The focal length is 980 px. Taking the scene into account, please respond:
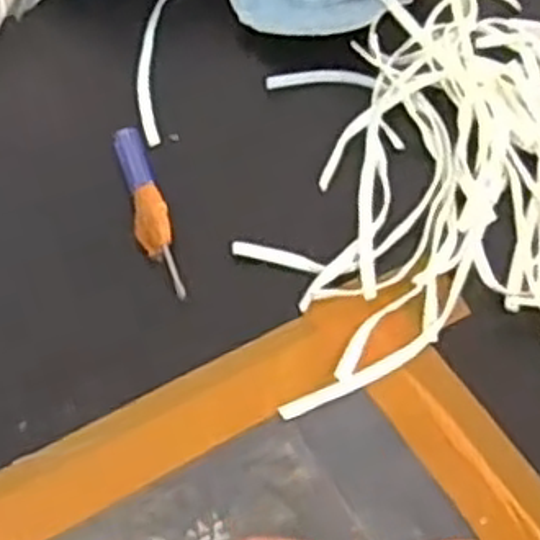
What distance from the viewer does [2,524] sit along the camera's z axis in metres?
0.44

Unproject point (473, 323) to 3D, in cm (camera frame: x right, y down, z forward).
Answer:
(10.1, 2.6, 49.9)

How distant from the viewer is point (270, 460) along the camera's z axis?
462 mm

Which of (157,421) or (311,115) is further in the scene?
(311,115)

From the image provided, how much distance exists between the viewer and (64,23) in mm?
657

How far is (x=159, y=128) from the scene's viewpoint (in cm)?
58.6

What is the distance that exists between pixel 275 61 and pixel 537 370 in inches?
9.98

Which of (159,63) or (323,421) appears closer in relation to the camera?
(323,421)

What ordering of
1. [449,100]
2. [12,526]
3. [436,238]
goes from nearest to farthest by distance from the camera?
[12,526]
[436,238]
[449,100]

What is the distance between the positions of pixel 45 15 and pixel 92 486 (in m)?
0.35

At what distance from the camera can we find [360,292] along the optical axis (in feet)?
1.68

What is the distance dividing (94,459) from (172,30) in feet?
0.98

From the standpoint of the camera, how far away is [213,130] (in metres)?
0.59

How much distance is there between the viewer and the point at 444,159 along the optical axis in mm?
559

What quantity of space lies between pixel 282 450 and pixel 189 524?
5.5 cm

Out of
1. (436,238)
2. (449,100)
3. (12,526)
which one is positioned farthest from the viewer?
(449,100)

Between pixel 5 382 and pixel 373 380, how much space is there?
0.26 meters

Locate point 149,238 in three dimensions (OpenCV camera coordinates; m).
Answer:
(-0.065, -0.017, 0.529)

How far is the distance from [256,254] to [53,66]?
0.704ft

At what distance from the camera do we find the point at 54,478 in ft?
1.50

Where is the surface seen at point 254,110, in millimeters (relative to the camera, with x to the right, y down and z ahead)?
(-10, -98, 598)

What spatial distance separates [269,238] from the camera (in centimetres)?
53.3
